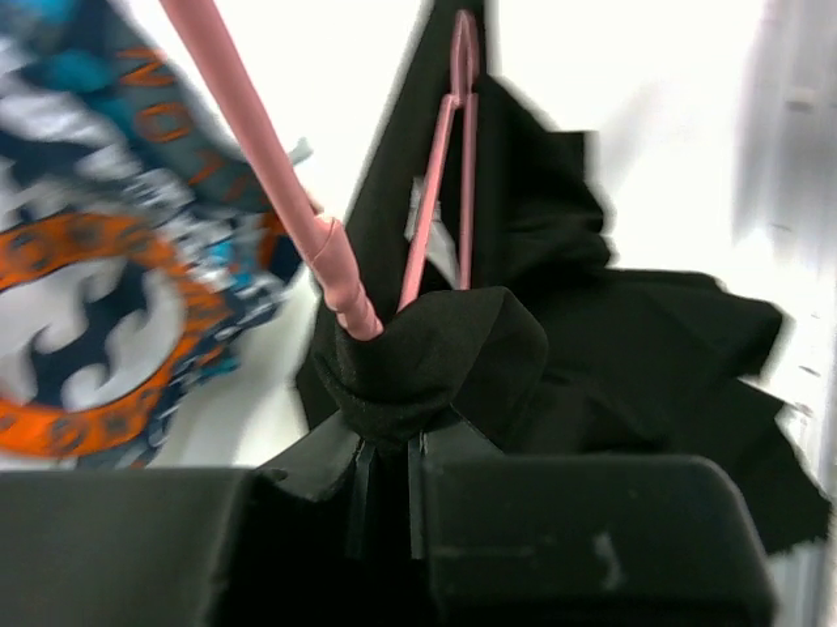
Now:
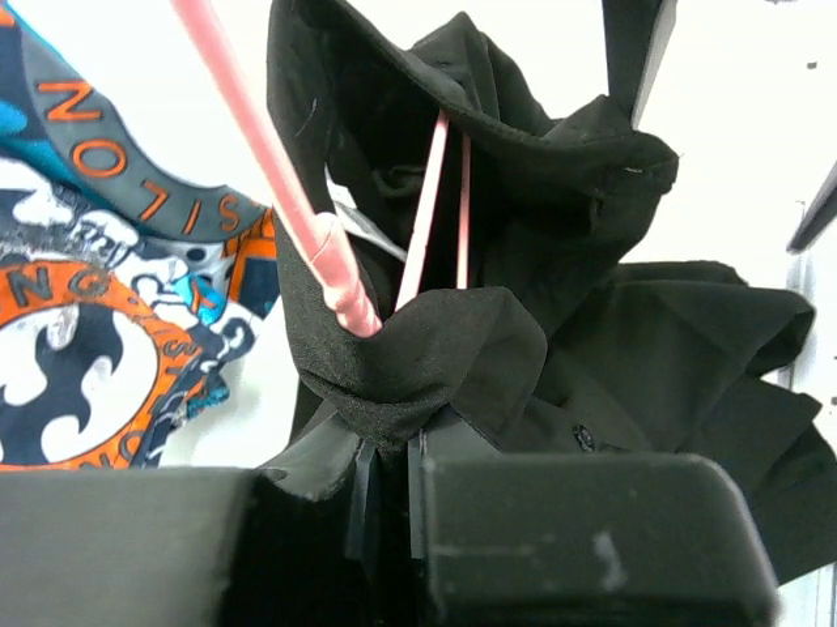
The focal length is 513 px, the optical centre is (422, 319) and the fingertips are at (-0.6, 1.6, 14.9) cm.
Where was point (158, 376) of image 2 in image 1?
[182, 337]
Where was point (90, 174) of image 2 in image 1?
[151, 137]
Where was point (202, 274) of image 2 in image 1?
[238, 242]
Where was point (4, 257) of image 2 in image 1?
[64, 208]
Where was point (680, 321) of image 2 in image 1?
[670, 323]
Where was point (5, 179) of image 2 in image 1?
[75, 134]
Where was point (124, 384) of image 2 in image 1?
[150, 342]
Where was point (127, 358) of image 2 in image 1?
[157, 316]
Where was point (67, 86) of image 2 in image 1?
[144, 54]
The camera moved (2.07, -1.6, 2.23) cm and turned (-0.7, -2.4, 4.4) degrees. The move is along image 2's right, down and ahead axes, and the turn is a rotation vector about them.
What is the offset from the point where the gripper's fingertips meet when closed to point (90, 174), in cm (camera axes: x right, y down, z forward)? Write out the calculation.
In image 1: (151, 137)
Lens distortion: small
Corrected for the turn = (151, 137) rotated by (0.7, 2.4, -4.4) degrees = (164, 154)
Shift in x = 164 − 90 = 74 px
Pixels from centre = 164 − 422 = -258 px
Depth = (focal length × move right − pixels from centre × move ahead) ÷ shift = (513 × 2.07 − (-258) × 2.23) ÷ 74 = (1061.91 − (-575.34)) ÷ 74 = 1637.25 ÷ 74 = 22.1 cm
Right of the camera ≈ -14.4 cm
Down from the camera ≈ -6.4 cm
From the fingertips = (right, down, depth) − fingertips = (-14.4, -6.4, 22.1) − (-0.6, 1.6, 14.9) = (-13.8, -8.0, 7.2) cm
Between the fingers? no
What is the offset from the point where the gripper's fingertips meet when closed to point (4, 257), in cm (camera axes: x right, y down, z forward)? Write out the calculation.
In image 1: (64, 208)
Lens distortion: small
Corrected for the turn = (64, 208) rotated by (0.7, 2.4, -4.4) degrees = (87, 231)
Shift in x = 87 − 4 = 83 px
Pixels from centre = 87 − 422 = -335 px
Depth = (focal length × move right − pixels from centre × move ahead) ÷ shift = (513 × 2.07 − (-335) × 2.23) ÷ 83 = (1061.91 − (-747.05)) ÷ 83 = 1808.96 ÷ 83 = 21.8 cm
Right of the camera ≈ -18.0 cm
Down from the camera ≈ -2.7 cm
From the fingertips = (right, down, depth) − fingertips = (-18.0, -2.7, 21.8) − (-0.6, 1.6, 14.9) = (-17.4, -4.3, 6.9) cm
Between the fingers? no
